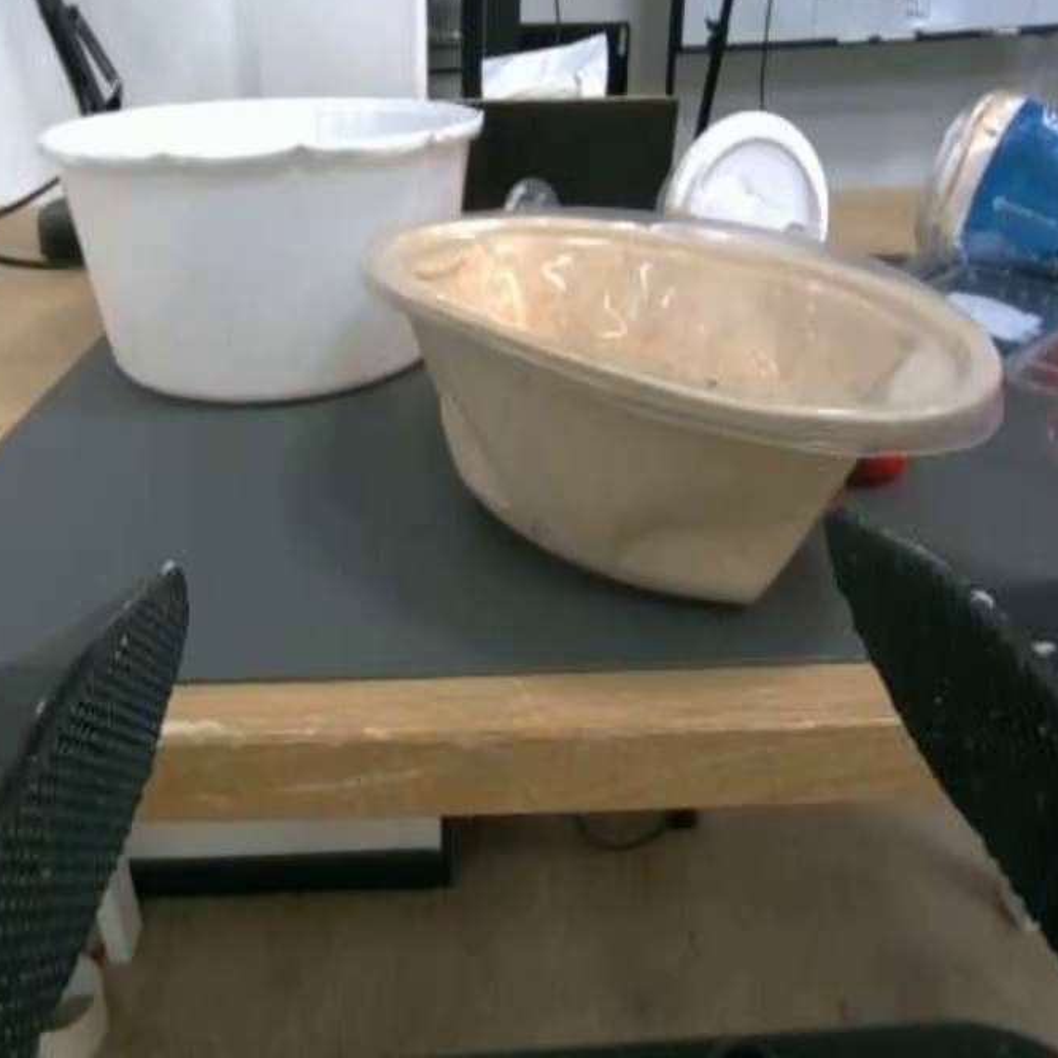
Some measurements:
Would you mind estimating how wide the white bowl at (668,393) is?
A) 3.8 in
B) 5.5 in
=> B) 5.5 in
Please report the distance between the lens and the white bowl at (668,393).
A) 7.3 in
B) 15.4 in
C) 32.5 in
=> A) 7.3 in
